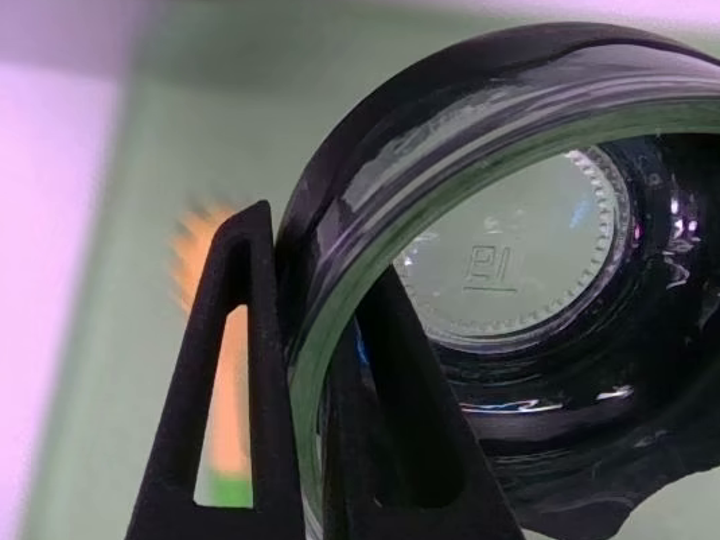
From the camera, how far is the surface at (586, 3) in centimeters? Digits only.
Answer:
32.2
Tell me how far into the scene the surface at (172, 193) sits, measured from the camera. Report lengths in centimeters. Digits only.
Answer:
34.8
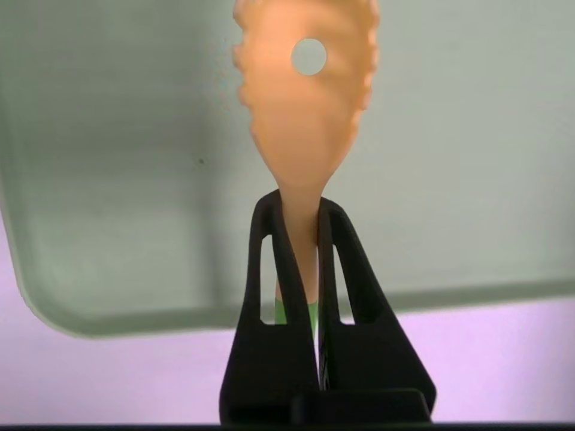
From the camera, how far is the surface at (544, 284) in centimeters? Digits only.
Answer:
25.0
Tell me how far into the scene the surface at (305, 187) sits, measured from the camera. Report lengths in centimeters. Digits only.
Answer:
11.6
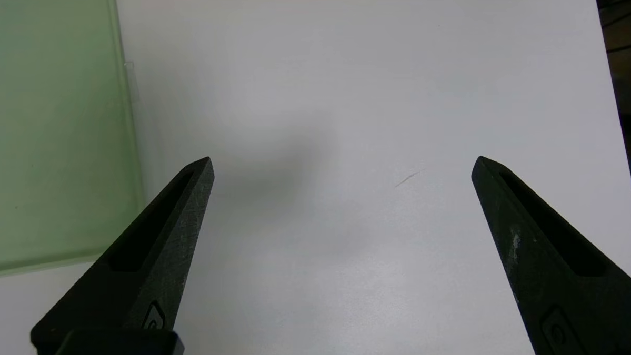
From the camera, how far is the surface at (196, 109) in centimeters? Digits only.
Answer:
25.8
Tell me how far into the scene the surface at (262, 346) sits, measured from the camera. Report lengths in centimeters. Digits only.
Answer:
24.8
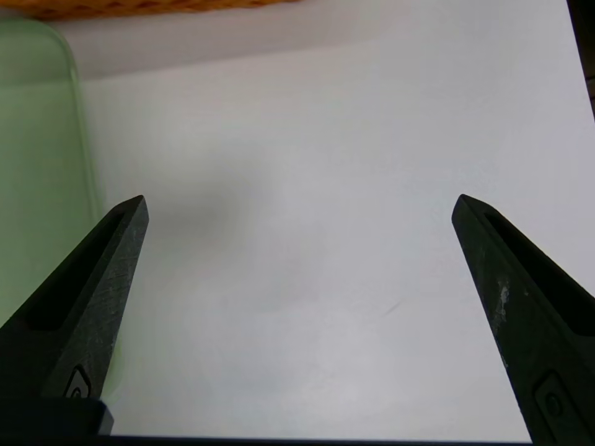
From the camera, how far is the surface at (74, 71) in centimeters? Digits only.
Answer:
27.9
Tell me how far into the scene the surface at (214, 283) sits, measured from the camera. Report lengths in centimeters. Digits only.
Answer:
28.4
